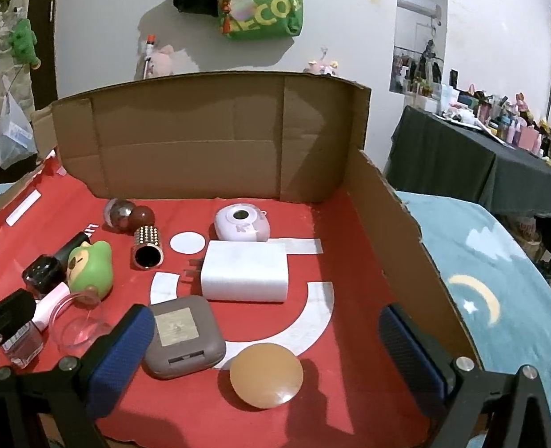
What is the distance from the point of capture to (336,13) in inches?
35.82

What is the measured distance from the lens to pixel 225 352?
13.9cm

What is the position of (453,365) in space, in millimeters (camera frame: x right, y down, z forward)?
(55, 43, 62)

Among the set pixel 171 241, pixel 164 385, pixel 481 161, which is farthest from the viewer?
pixel 481 161

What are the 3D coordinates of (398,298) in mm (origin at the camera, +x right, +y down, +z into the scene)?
(75, 44, 148)

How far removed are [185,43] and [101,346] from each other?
4.221 ft

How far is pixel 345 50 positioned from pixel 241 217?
1147 mm

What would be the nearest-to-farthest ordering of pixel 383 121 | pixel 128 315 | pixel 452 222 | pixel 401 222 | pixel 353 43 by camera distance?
pixel 128 315 < pixel 401 222 < pixel 452 222 < pixel 353 43 < pixel 383 121

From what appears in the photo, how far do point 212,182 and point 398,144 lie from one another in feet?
3.957

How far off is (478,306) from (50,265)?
1.204 ft

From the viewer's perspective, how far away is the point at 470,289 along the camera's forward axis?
20.3 centimetres

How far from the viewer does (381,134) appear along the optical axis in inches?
48.56

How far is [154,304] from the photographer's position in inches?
5.96

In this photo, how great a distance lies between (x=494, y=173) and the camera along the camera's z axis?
60.6 centimetres

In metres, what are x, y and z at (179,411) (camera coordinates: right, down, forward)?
(-0.051, 0.101, 0.115)

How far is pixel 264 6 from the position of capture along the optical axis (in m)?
0.781

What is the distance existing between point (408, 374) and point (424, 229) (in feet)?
0.816

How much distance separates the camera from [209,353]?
5.20 inches

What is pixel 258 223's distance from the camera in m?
0.229

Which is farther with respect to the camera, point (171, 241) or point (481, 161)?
point (481, 161)

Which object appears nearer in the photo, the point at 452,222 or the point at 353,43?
the point at 452,222

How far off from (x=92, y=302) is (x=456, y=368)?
210 millimetres

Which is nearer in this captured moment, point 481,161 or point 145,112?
point 145,112
